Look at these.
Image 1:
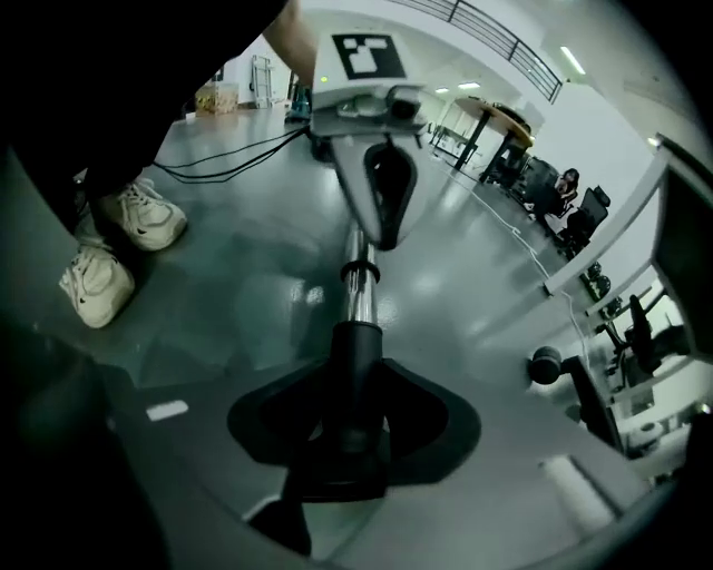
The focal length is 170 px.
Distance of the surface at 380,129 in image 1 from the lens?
13.1cm

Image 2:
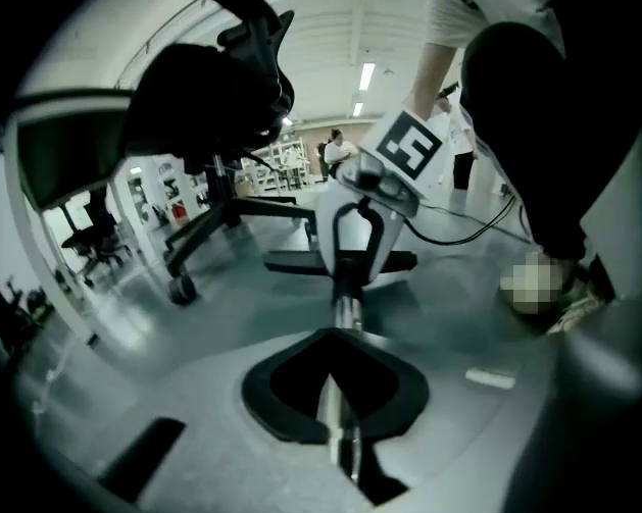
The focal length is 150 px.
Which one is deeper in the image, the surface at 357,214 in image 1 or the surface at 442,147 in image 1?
the surface at 442,147 in image 1

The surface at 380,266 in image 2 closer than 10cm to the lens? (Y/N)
N

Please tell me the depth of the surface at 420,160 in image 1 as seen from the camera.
14.4cm

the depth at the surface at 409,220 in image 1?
15.2cm

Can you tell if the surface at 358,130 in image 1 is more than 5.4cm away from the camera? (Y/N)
Y

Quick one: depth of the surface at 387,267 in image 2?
23.4cm

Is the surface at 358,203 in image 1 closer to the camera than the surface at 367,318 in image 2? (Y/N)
Y

